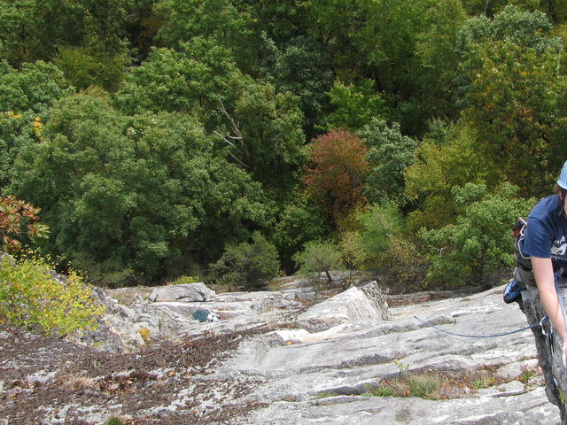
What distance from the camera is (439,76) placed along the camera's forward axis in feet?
134

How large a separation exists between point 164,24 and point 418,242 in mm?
26556

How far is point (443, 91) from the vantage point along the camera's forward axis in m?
41.6

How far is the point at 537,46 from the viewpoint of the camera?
33.6 metres

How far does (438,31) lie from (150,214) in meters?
18.7

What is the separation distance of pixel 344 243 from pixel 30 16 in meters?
27.9

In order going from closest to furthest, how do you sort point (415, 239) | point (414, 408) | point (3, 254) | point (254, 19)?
point (414, 408), point (3, 254), point (415, 239), point (254, 19)

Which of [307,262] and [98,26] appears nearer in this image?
[307,262]

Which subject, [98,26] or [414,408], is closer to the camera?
[414,408]

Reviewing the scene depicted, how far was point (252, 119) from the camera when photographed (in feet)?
135

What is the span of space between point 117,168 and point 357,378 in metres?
25.1

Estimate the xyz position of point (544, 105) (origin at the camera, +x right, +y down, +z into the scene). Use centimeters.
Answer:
(1178, -482, 3229)

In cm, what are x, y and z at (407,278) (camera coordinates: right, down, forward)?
(554, 293, 3228)

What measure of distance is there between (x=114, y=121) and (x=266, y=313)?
54.8 feet

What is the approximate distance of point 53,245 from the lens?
128ft

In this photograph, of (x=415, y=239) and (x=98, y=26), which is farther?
(x=98, y=26)

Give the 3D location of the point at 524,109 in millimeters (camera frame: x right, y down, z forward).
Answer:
(11057, -4727, 32816)

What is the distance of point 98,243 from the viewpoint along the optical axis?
3702 cm

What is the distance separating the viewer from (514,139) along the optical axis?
1324 inches

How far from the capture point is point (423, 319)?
1769cm

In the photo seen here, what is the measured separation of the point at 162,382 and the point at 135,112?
29.0 metres

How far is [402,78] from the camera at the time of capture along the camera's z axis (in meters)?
44.6

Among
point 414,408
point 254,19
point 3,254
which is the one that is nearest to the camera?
point 414,408
